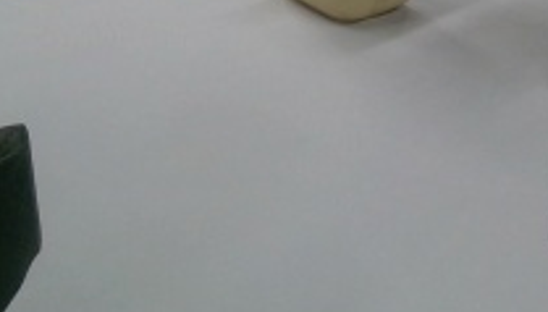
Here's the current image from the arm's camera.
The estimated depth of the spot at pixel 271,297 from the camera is 21.1 cm.
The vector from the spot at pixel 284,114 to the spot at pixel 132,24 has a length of 13.3 cm.
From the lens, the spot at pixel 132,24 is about 36.6 cm away.
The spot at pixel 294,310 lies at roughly 20.8 cm from the camera.
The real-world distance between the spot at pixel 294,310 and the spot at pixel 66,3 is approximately 27.9 cm.
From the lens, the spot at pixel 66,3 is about 37.9 cm away.
